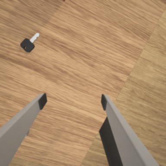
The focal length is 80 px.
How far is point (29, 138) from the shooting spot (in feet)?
0.630

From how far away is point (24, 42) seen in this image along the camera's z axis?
0.150 metres

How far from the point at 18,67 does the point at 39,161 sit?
231 millimetres

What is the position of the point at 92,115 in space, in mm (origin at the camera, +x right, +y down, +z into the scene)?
(21, 72, 188)

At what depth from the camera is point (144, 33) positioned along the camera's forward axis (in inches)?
6.23

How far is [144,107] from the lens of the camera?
113.5cm

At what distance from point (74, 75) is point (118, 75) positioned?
9.0 cm

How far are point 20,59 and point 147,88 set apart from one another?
133.7 centimetres

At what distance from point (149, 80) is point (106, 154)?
1.085m

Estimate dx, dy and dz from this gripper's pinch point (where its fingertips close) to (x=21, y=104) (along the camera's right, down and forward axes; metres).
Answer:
(-0.116, 0.023, 0.052)

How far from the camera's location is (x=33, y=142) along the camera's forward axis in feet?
0.638

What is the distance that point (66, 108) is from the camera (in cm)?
18.2

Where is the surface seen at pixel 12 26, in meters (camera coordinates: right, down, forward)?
(-0.123, -0.099, 0.147)

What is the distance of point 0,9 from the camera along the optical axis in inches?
5.54

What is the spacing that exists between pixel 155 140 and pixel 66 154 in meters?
1.684

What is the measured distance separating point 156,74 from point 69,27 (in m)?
1.306

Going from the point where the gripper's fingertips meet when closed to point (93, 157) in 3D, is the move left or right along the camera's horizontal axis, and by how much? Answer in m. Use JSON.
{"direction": "right", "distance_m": 0.174}

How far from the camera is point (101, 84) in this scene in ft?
0.572

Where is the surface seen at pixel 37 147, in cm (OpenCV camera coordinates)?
(-10.7, 15.2, 19.8)

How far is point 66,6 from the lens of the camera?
0.144 metres

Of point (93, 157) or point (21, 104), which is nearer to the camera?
point (21, 104)
